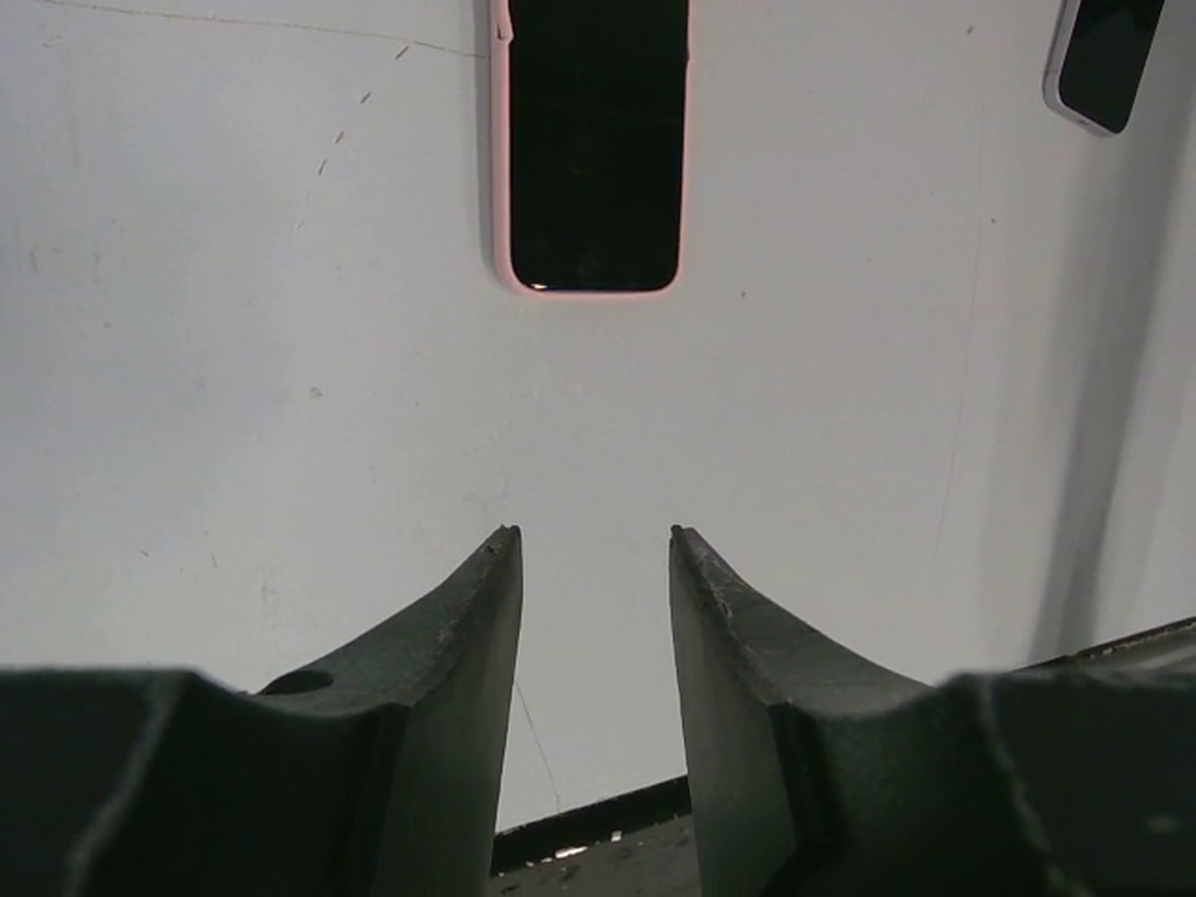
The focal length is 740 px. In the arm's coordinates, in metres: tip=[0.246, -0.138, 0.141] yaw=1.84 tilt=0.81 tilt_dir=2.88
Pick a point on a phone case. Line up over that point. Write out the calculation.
Phone case: at (499, 163)
Where the gripper would land: (423, 426)
Error right in the picture ≈ 0.031 m
Error up in the picture ≈ 0.090 m
Picture right, in the arm's axes = (cos(yaw), sin(yaw)) = (cos(1.84), sin(1.84)) = (-0.266, 0.964)
Picture up, in the arm's axes = (-sin(yaw), cos(yaw)) = (-0.964, -0.266)
Move = error right × picture right + error up × picture up = 0.031 × (-0.266, 0.964) + 0.090 × (-0.964, -0.266) = (-0.095, 0.006) m
Goal = tip + move = (0.246, -0.138) + (-0.095, 0.006) = (0.151, -0.132) m
Distance to move = √((-0.095)² + 0.006²) = 0.095 m
Already lined up (within 0.02 m)? 0.095 ≥ 0.02, so no
